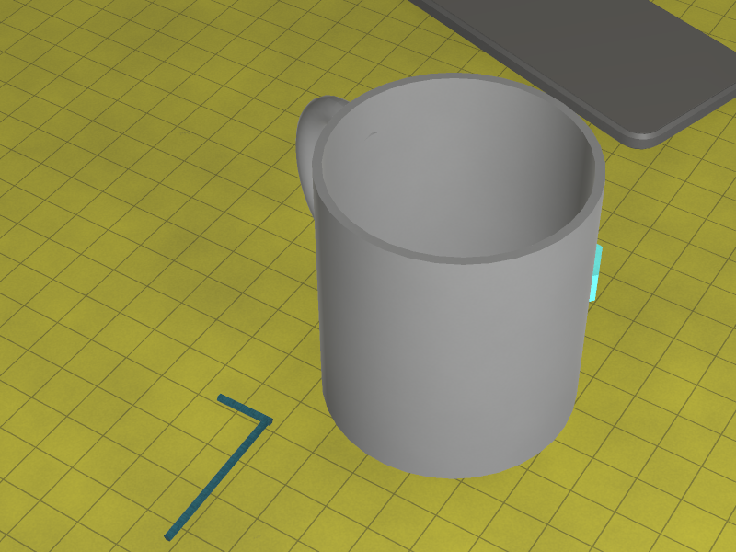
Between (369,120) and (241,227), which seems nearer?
(369,120)

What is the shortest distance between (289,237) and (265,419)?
0.092m

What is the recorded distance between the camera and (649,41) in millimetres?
659

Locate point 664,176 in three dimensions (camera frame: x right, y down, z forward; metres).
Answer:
(0.118, -0.040, 0.610)

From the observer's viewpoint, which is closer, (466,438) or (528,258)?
(528,258)

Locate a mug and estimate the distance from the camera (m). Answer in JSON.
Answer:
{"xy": [451, 324], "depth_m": 0.452}

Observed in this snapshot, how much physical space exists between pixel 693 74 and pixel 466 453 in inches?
9.04

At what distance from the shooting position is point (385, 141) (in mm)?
506

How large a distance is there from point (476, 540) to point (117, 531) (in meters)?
0.115

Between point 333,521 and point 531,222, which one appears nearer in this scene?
point 333,521

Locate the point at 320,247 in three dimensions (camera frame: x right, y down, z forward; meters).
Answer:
(-0.015, -0.009, 0.472)

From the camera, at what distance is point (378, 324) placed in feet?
1.518

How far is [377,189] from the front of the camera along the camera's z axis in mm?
519

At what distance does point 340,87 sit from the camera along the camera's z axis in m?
0.652

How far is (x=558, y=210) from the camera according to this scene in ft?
1.669

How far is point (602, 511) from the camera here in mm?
494

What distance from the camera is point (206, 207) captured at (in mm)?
599
